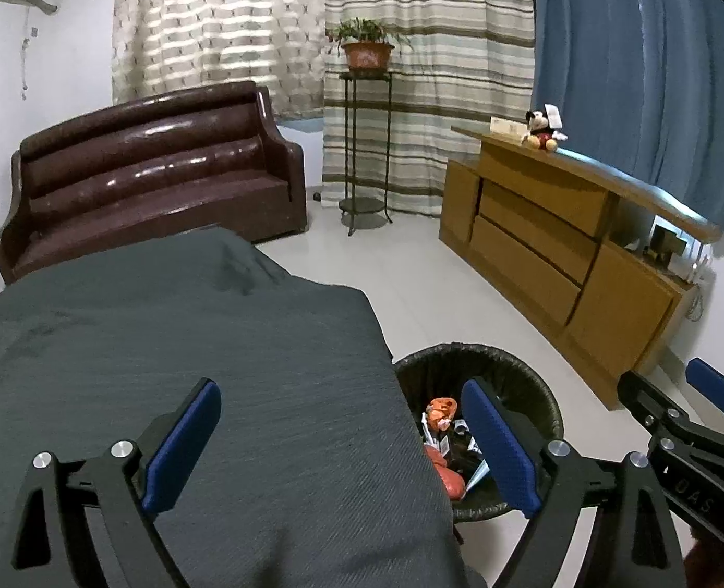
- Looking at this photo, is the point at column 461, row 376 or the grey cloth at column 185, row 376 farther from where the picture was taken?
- the point at column 461, row 376
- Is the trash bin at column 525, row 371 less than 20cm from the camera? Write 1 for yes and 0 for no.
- 0
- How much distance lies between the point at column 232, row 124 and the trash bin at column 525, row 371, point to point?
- roughly 212.4cm
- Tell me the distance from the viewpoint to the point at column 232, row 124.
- roughly 177.0cm
